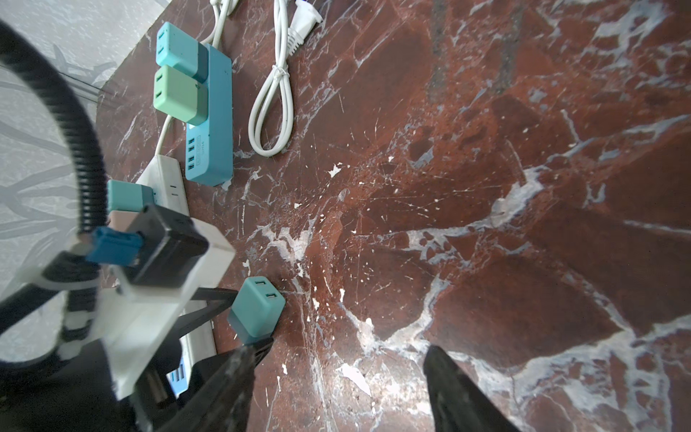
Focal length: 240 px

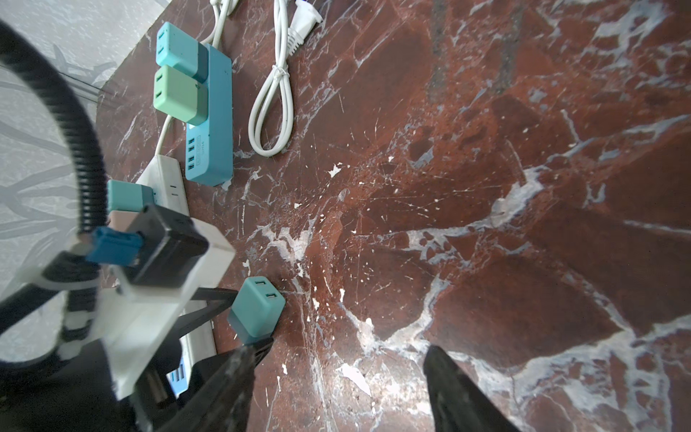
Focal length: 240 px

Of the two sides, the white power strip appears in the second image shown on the left.
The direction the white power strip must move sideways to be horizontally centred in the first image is right.
